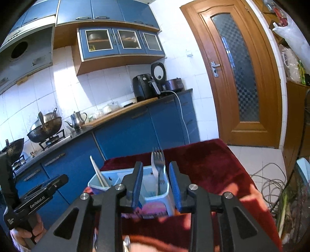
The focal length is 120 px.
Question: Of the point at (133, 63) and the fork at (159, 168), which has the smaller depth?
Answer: fork at (159, 168)

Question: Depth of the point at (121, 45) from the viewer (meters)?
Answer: 0.892

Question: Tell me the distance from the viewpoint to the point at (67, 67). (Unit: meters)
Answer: 0.803

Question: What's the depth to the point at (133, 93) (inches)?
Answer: 54.4

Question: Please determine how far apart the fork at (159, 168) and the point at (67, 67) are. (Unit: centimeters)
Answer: 129.0

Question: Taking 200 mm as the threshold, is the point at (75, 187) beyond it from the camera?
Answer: Yes.

